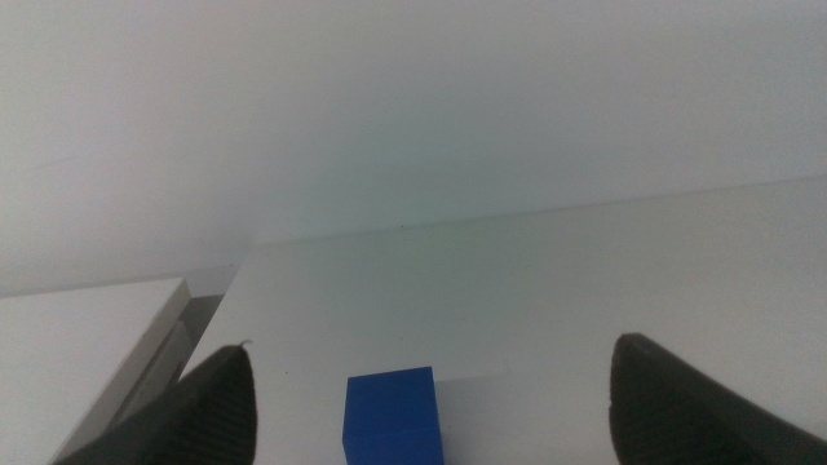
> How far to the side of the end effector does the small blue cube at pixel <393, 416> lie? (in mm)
15 millimeters left
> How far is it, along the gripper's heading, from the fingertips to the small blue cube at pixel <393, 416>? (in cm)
15.3 centimeters
